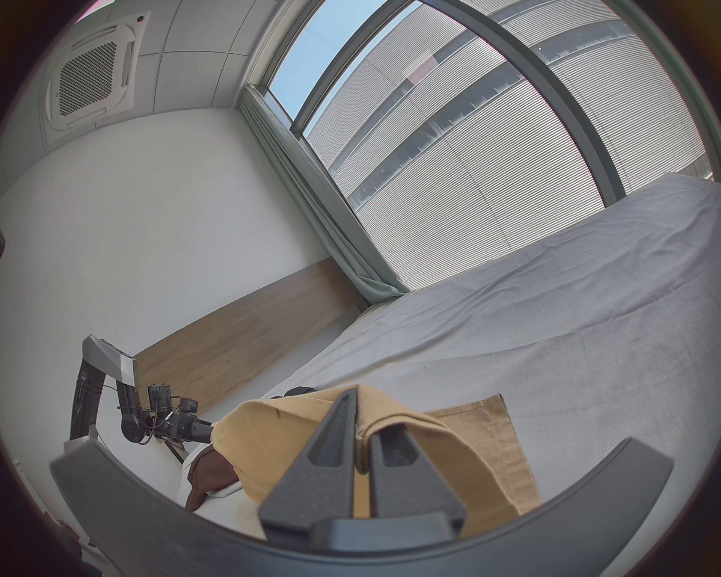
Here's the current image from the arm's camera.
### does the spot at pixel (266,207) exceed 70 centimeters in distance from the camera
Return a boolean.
True

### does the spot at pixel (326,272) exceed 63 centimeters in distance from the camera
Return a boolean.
True

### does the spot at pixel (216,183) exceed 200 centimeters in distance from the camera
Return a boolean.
False

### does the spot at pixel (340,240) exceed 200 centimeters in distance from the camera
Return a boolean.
False

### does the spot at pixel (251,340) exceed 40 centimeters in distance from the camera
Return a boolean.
True

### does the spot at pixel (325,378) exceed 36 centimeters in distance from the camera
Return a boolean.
True

